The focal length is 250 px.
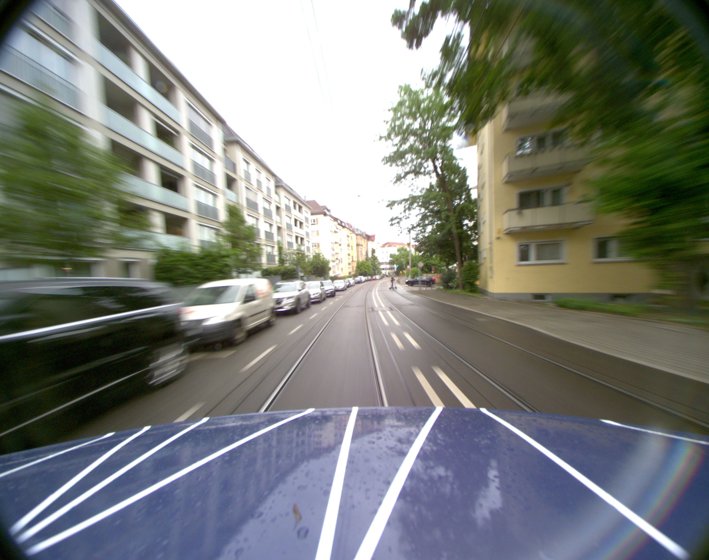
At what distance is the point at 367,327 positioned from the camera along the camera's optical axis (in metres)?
8.98

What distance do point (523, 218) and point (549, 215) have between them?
1.08 m

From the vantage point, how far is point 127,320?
3.53 m

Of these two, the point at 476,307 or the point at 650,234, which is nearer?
the point at 650,234

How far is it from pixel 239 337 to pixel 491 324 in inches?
326

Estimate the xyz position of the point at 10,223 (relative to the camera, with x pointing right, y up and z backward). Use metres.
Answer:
(-7.70, 1.33, -5.55)

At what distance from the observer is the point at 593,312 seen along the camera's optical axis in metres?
9.43

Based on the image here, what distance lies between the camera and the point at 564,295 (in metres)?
13.6

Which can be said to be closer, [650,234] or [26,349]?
[26,349]

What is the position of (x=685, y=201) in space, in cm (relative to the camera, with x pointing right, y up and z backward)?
(888, 219, -672)

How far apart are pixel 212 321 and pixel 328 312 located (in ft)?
25.1

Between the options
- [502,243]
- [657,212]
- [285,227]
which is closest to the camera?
[657,212]

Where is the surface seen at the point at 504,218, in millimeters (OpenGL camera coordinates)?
(8603, 3721, -14432)

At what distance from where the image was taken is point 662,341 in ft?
20.0

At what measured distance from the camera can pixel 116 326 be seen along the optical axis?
3.40m

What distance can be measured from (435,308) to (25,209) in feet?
50.0

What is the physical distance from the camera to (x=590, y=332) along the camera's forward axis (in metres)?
7.01

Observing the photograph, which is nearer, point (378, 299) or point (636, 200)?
point (636, 200)

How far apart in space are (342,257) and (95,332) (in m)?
70.2

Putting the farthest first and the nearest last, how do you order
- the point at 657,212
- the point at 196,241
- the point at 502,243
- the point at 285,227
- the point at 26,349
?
the point at 285,227 → the point at 196,241 → the point at 502,243 → the point at 657,212 → the point at 26,349

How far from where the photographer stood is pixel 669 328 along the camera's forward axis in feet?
22.2

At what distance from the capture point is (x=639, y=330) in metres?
7.06

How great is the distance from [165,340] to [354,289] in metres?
30.4
